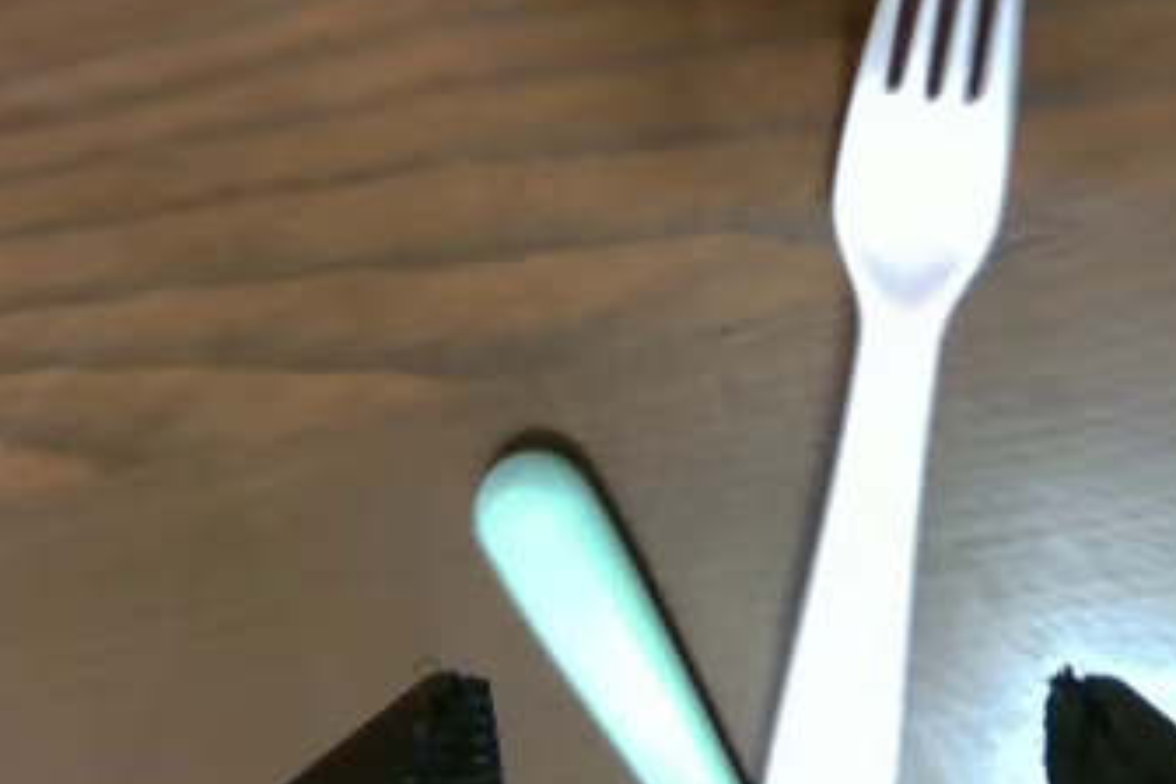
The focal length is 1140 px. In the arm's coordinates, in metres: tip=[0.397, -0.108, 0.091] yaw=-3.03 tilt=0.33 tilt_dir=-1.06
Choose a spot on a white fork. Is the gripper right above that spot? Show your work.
White fork: at (932, 124)
Where the gripper would land: (826, 453)
Offset right in the image ≈ 0.016 m
Offset up in the image ≈ 0.053 m
Image right, in the arm's axes = (cos(yaw), sin(yaw)) = (cos(-3.03), sin(-3.03)) = (-0.994, -0.111)
Image up, in the arm's axes = (-sin(yaw), cos(yaw)) = (0.111, -0.994)
Move = offset right * image right + offset up * image up = 0.016 * (-0.994, -0.111) + 0.053 * (0.111, -0.994) = (-0.010, -0.054) m
New position = tip + move = (0.397, -0.108) + (-0.010, -0.054) = (0.387, -0.162) m
Distance to move = sqrt((-0.010)^2 + (-0.054)^2) = 0.055 m
Lined up (within 0.02 m)? 0.055 >= 0.02, so no
